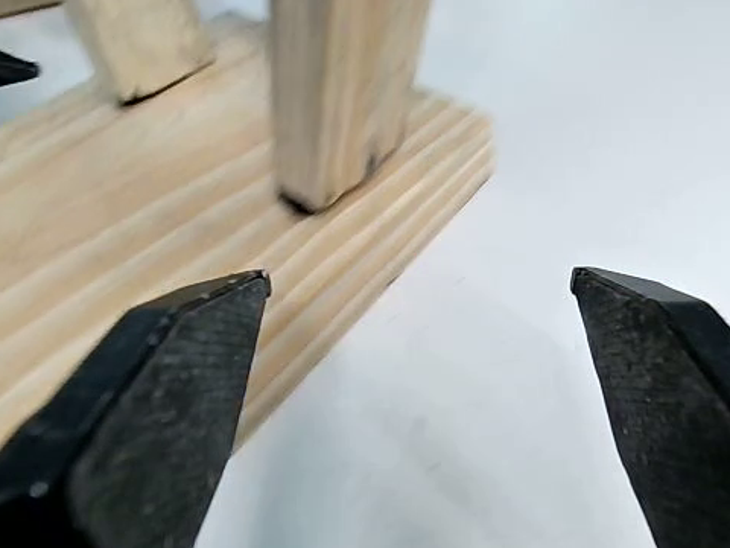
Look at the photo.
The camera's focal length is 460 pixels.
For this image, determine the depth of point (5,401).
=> 112 millimeters.
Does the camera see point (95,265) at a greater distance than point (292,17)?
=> Yes.
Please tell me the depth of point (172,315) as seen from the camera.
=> 72 millimeters.
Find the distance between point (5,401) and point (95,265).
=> 37 millimeters.
